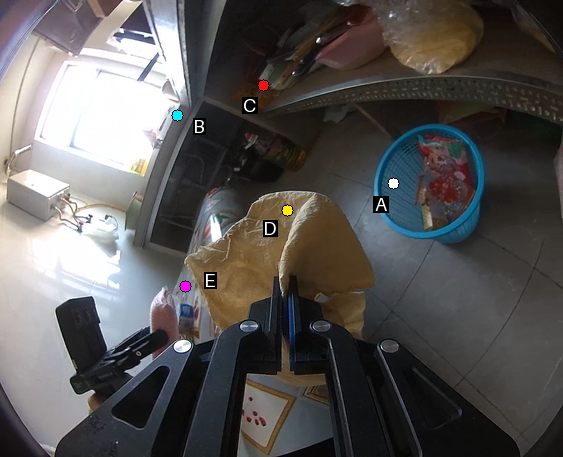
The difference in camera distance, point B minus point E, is 37.0 cm.
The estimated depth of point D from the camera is 15.0 cm.
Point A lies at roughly 45.6 cm from the camera.
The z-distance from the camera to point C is 87.7 cm.
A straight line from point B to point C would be 52.6 cm long.
